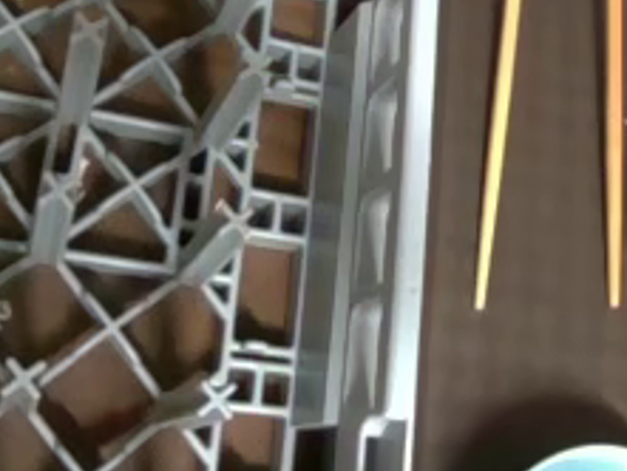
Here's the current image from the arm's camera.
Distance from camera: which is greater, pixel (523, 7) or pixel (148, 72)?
pixel (523, 7)
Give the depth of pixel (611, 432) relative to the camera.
40.5 cm
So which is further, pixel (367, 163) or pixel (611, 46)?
pixel (611, 46)
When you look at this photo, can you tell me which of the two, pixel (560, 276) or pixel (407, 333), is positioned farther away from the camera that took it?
pixel (560, 276)
